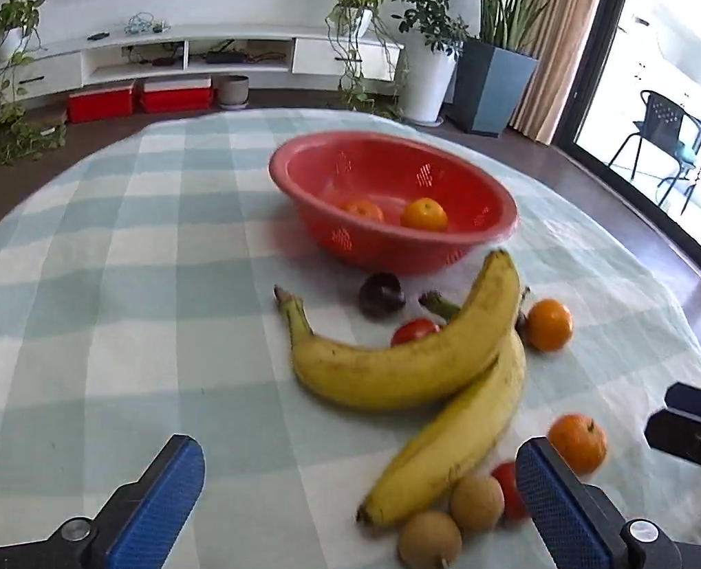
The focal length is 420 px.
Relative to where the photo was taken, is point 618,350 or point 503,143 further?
point 503,143

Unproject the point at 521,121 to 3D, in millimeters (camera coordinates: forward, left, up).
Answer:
(2444, -1087, 1069)

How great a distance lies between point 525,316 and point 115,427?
10.31 inches

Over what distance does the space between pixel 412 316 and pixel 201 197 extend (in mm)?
214

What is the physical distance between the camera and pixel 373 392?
0.202 m

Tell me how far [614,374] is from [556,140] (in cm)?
276.5

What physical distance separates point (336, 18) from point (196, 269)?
185.6 centimetres

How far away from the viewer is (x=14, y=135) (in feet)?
4.461

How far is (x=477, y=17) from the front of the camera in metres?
2.100

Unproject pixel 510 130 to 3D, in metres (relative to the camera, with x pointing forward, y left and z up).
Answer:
(2.529, -1.039, 1.034)

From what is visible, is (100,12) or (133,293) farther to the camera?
(100,12)

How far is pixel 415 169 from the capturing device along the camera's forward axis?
15.65 inches

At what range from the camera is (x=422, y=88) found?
6.662 feet

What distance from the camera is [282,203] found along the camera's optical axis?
14.59 inches

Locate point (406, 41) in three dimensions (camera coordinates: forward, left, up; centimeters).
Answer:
(193.6, -28.2, 126.9)

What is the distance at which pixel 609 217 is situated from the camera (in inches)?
71.74

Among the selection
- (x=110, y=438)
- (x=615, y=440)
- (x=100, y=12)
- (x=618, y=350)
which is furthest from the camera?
(x=100, y=12)

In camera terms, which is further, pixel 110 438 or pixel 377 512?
pixel 110 438

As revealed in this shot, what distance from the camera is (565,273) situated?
0.365m

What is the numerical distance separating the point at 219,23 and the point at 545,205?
202.6 centimetres

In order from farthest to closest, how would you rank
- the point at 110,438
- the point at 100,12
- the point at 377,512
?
the point at 100,12 > the point at 110,438 > the point at 377,512

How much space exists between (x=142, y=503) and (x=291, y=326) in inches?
6.58

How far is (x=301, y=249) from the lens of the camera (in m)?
0.319
